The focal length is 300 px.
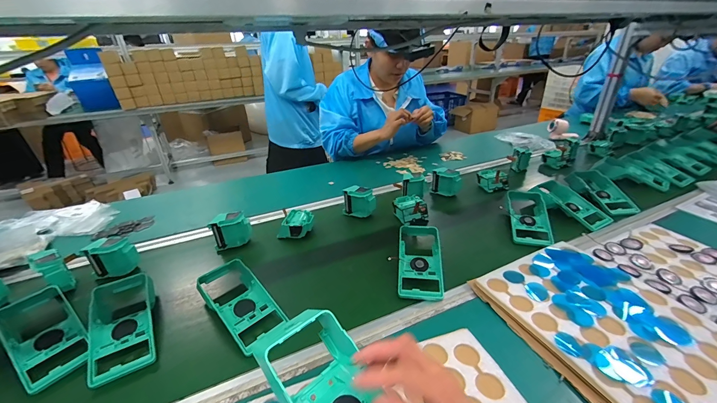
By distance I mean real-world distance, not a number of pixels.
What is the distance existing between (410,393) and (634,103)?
8.593ft

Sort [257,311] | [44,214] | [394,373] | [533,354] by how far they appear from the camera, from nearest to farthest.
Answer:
1. [394,373]
2. [533,354]
3. [257,311]
4. [44,214]

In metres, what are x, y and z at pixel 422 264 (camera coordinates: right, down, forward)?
(0.129, 0.127, 0.607)

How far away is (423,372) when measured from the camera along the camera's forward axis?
10.62 inches

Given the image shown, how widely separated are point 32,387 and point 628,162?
1.554m

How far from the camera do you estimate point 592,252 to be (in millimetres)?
635

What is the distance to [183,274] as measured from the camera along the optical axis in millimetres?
699

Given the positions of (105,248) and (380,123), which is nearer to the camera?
(105,248)

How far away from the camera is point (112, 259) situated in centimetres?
62.7

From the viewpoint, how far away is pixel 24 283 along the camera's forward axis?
63.0cm

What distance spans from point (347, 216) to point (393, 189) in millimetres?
191

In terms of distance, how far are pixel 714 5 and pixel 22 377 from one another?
1410mm

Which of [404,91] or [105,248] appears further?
[404,91]

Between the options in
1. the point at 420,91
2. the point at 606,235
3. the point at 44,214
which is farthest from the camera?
the point at 420,91

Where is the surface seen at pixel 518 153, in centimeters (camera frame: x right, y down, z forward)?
(58.0, -17.4, 109.9)

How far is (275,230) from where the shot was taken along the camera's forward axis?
76.8 centimetres

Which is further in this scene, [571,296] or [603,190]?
[603,190]

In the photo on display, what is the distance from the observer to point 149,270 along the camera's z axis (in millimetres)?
672

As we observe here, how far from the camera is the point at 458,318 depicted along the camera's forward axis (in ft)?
1.696

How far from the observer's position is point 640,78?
69.82 inches

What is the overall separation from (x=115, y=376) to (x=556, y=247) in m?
0.823

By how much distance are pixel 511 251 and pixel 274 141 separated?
1290mm

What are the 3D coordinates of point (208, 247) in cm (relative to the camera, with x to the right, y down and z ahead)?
(-37.1, 11.3, 74.9)
